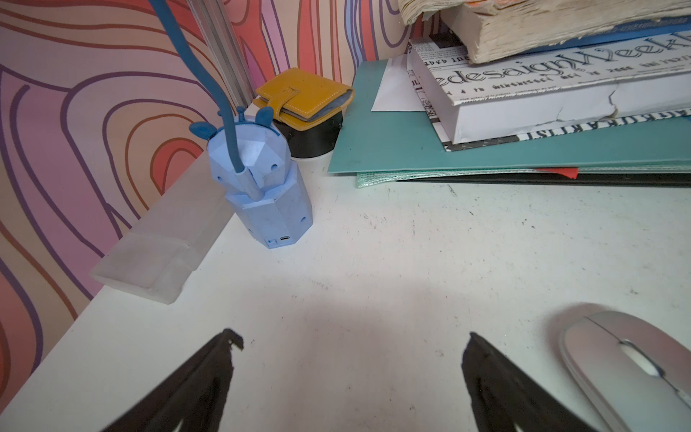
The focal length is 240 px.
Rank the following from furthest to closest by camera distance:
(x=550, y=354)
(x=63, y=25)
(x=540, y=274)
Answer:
(x=63, y=25) > (x=540, y=274) > (x=550, y=354)

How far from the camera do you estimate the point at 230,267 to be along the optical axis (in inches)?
8.44

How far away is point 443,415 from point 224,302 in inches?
6.58

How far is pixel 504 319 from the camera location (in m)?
0.159

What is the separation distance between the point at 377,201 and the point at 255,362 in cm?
15.9

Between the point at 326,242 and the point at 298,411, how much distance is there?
114mm

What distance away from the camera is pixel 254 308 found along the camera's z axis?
0.187 metres

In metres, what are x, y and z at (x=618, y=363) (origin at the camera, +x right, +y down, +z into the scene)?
(0.143, 0.075, 0.127)

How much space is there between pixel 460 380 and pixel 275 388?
0.113 meters

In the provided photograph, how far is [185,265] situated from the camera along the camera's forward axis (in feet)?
0.676

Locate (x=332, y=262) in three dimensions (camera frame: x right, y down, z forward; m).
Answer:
(-0.011, 0.039, 0.203)

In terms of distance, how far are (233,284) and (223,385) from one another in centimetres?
12.2

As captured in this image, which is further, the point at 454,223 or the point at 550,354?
the point at 454,223

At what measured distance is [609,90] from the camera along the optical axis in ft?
0.627

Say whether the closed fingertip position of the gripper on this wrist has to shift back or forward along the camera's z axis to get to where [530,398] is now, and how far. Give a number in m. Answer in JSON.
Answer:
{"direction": "back", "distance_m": 0.032}

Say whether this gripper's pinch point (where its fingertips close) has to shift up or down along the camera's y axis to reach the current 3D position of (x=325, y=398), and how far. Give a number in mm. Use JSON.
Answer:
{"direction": "down", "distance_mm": 55}

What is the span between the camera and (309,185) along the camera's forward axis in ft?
0.873

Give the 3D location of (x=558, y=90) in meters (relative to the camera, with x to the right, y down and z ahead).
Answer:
(0.169, -0.091, 0.191)

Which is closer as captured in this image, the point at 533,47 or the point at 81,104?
the point at 533,47

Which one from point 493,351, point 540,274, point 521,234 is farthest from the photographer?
point 521,234

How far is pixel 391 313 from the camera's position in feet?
0.562

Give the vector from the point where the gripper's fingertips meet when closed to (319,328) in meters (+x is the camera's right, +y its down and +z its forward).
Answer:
(-0.019, 0.027, 0.076)

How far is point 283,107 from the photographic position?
0.265 metres

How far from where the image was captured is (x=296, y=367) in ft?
0.519

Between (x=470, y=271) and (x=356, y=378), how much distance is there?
0.108m

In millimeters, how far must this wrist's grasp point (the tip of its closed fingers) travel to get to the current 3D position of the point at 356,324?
78
